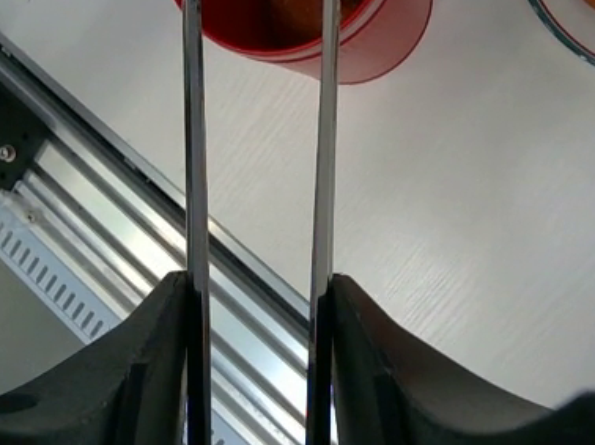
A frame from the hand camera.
Depth to the aluminium rail at x=106, y=228, please. Round it. Spell it out.
=> forty-seven centimetres
Quick one: depth of point x=123, y=444? Round it. Spell it out.
=> seven centimetres
Say the depth of point x=580, y=102. Round it. Spell it out.
=> thirty-six centimetres
